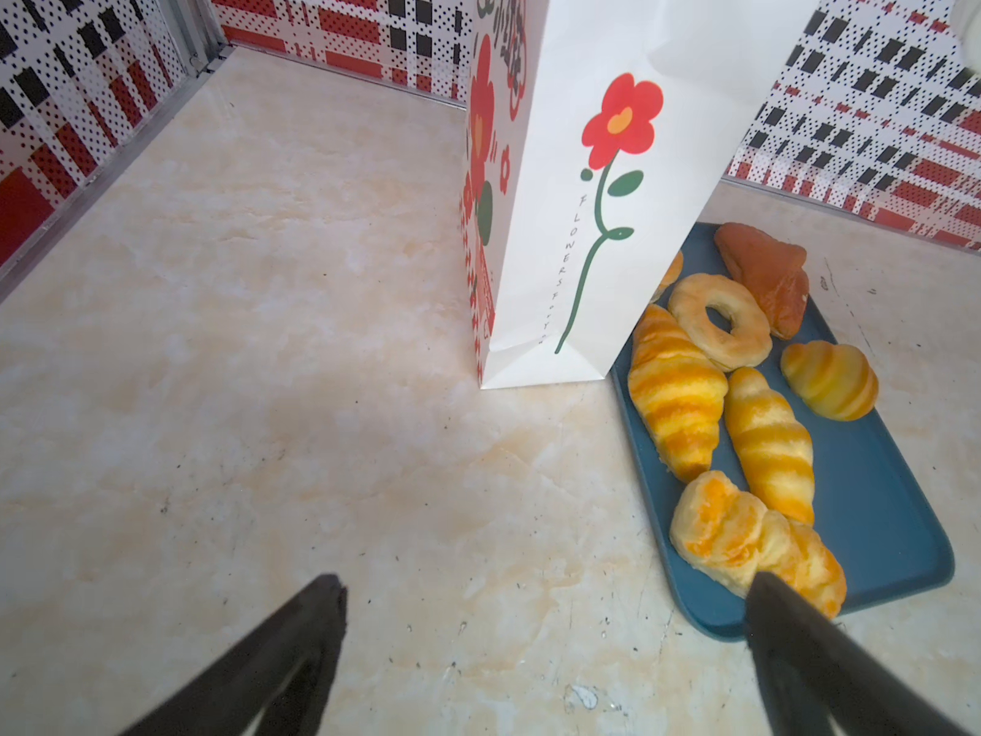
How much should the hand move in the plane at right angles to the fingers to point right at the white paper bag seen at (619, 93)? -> 30 mm to the right and 103 mm up.
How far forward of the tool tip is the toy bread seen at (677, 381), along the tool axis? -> 220 mm.
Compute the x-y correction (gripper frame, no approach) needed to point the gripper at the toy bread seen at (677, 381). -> 106 mm to the right and 69 mm down.
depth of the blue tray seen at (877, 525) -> 356 mm.
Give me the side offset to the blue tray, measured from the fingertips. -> 288 mm to the right.
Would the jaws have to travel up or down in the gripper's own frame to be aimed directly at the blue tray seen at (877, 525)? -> Down.
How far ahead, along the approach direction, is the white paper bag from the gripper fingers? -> 119 mm.
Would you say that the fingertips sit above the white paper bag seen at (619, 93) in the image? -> No.
